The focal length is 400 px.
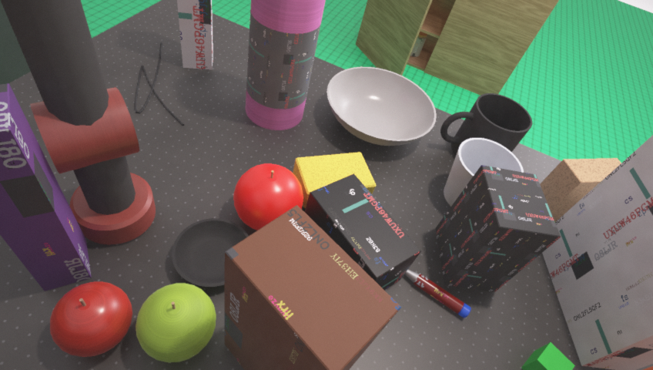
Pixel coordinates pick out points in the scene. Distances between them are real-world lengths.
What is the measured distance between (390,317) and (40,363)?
0.312 meters

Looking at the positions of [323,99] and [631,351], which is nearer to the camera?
[631,351]

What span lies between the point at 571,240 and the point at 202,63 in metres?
0.577

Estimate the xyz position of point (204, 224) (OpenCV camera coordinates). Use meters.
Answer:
(-0.136, 0.044, 0.444)

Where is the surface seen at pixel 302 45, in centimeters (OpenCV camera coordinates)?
(-3.0, -17.0, 48.7)

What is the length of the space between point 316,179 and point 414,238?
0.483 ft

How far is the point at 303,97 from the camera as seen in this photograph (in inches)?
22.22

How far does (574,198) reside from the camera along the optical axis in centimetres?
51.9

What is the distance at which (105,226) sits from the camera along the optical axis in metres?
0.400

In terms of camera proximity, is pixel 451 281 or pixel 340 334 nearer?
pixel 340 334

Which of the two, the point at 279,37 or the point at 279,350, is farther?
the point at 279,37

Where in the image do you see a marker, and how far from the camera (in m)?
[439, 294], 0.450 m

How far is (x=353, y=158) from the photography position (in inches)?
20.68

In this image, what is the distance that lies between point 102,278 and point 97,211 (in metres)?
0.067

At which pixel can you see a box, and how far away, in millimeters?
(363, 229), 417 millimeters

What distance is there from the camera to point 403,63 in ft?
6.981

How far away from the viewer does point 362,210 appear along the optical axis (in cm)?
43.3

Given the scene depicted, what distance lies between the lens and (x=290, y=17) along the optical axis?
0.453 metres

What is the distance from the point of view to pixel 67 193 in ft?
1.488

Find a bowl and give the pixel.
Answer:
(205,250)
